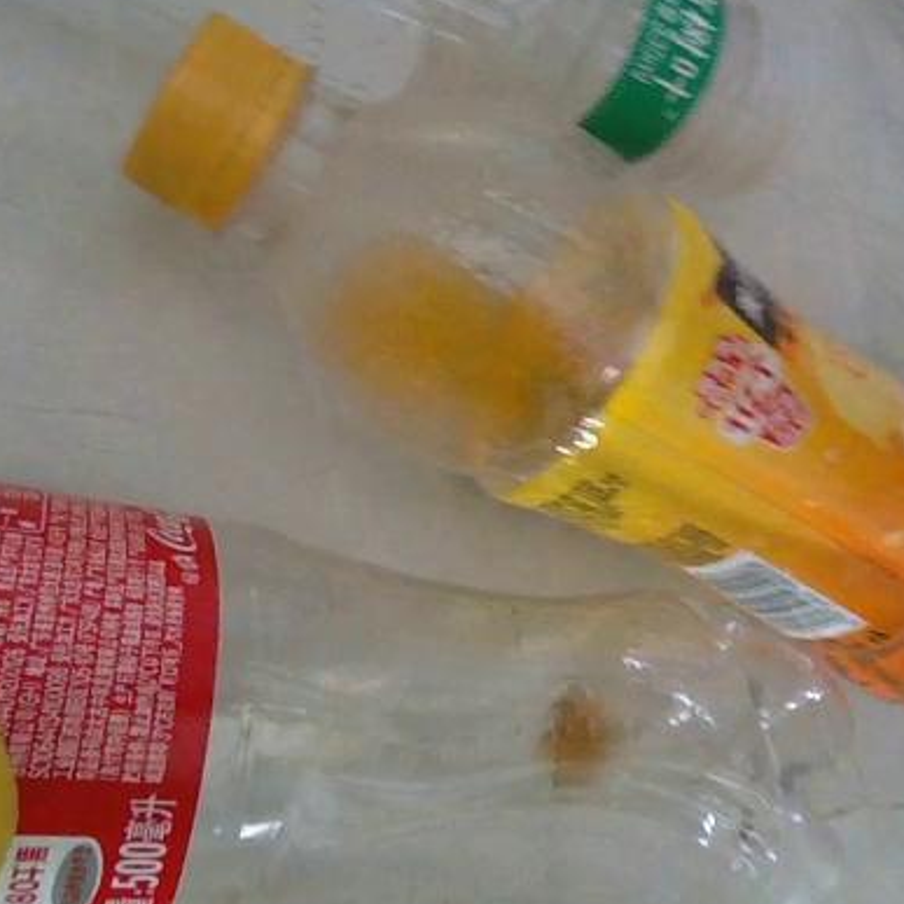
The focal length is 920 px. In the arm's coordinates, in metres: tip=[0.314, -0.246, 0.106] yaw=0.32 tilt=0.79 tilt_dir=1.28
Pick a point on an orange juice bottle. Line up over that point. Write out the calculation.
Orange juice bottle: at (755, 489)
Where the gripper would land: (230, 683)
Error right in the image: about 0.075 m
Error up in the image: about 0.034 m
Image right, in the arm's axes = (cos(yaw), sin(yaw)) = (cos(0.32), sin(0.32)) = (0.949, 0.315)
Image up, in the arm's axes = (-sin(yaw), cos(yaw)) = (-0.315, 0.949)
Move = error right * image right + error up * image up = 0.075 * (0.949, 0.315) + 0.034 * (-0.315, 0.949) = (0.060, 0.056) m
New position = tip + move = (0.314, -0.246) + (0.060, 0.056) = (0.374, -0.190) m
Length of the move = sqrt(0.060^2 + 0.056^2) = 0.082 m
Lined up before moving (within 0.02 m)? 0.082 >= 0.02, so no
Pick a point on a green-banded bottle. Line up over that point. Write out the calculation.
Green-banded bottle: at (662, 57)
Where the gripper would land: (230, 683)
Error right in the image: about 0.062 m
Error up in the image: about 0.115 m
Image right, in the arm's axes = (cos(yaw), sin(yaw)) = (cos(0.32), sin(0.32)) = (0.949, 0.315)
Image up, in the arm's axes = (-sin(yaw), cos(yaw)) = (-0.315, 0.949)
Move = error right * image right + error up * image up = 0.062 * (0.949, 0.315) + 0.115 * (-0.315, 0.949) = (0.023, 0.129) m
New position = tip + move = (0.314, -0.246) + (0.023, 0.129) = (0.337, -0.117) m
Length of the move = sqrt(0.023^2 + 0.129^2) = 0.131 m
Lined up before moving (within 0.02 m)? 0.131 >= 0.02, so no
